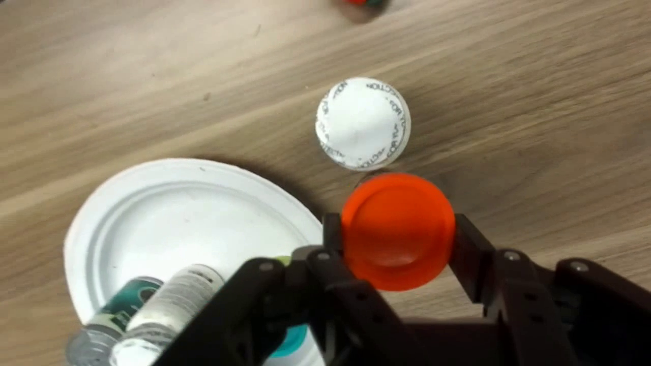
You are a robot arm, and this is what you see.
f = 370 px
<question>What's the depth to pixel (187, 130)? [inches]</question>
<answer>10.3 in.</answer>
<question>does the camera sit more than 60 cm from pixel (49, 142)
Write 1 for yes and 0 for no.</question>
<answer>0</answer>
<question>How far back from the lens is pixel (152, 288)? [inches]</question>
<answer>The camera is 11.4 in from pixel (152, 288).</answer>
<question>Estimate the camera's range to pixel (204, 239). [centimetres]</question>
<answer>28.4 cm.</answer>
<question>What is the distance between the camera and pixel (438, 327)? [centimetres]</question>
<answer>Its depth is about 9.5 cm.</answer>
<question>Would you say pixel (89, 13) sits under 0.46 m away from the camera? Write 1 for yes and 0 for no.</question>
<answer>1</answer>
